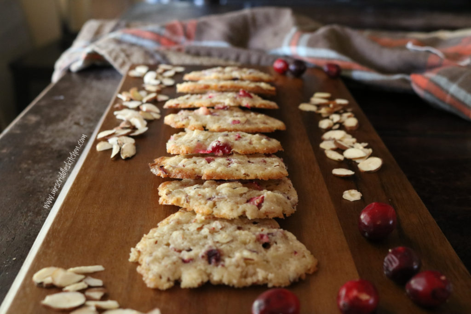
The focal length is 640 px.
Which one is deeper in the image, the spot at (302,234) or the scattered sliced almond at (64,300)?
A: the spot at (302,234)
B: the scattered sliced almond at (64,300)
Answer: A
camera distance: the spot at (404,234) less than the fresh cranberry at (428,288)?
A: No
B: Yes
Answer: A
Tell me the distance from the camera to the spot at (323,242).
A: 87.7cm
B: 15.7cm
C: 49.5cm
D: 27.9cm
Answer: D
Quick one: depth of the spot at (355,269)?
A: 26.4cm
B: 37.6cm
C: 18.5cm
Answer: A
